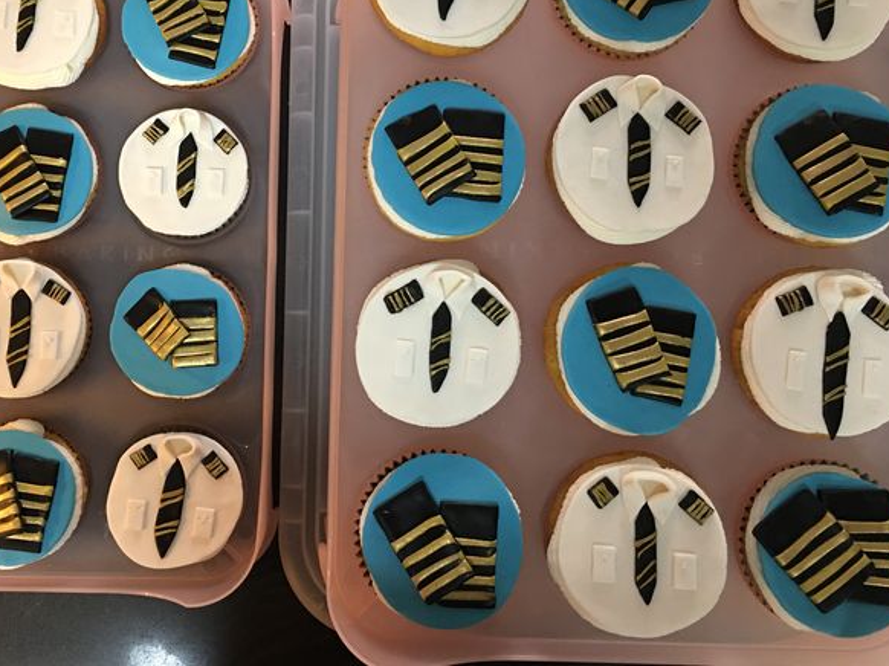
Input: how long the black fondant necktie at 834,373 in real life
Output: About 4.8 cm, I think.
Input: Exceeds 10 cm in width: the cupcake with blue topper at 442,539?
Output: nope
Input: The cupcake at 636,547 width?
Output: Roughly 7.0 cm.
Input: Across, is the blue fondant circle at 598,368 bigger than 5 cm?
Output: yep
